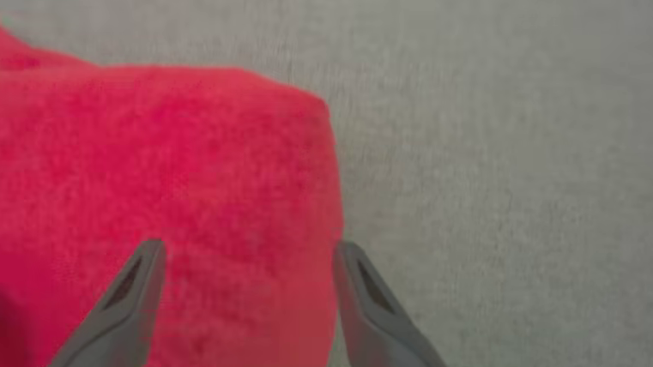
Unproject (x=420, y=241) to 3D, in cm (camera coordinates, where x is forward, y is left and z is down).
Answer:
(18.5, -3.7, 2.4)

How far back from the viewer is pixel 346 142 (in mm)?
192

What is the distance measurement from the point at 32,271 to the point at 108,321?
0.081m

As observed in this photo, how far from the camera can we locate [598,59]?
0.786ft

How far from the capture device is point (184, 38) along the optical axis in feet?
0.638

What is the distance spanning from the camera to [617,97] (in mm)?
233

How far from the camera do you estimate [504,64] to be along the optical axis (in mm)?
225

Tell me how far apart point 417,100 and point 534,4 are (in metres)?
0.096

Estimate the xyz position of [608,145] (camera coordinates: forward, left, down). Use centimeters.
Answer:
(22.1, -12.7, -1.7)

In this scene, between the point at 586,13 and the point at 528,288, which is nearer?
the point at 528,288

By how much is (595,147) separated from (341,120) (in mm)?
117

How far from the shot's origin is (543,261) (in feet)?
0.635

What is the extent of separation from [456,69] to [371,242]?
9.7 cm

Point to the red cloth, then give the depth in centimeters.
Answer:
(37, 255), 13.0 centimeters

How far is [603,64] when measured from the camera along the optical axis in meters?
0.239

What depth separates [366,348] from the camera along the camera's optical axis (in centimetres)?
8.6

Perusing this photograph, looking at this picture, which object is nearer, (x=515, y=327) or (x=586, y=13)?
(x=515, y=327)
